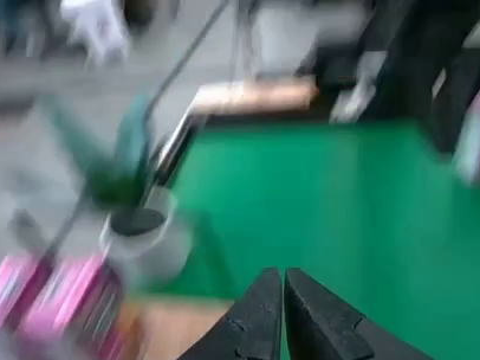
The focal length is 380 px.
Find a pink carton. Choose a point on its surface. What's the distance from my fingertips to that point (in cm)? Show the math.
Where the fingertips would meet: at (282, 284), depth ≈ 11.0 cm
Pink carton: at (71, 319), depth ≈ 28.6 cm
Ahead = object depth - fingertip depth = 28.6 - 11.0 = 17.6 cm
Right of the fingertips ≈ -14.2 cm
Down from the fingertips ≈ 5.8 cm
Total distance = √(ahead² + right² + down²) = √(17.6² + (-14.2)² + 5.8²) = 23.3 cm
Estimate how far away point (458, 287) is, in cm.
42.2
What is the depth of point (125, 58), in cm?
361.9
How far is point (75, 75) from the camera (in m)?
3.543
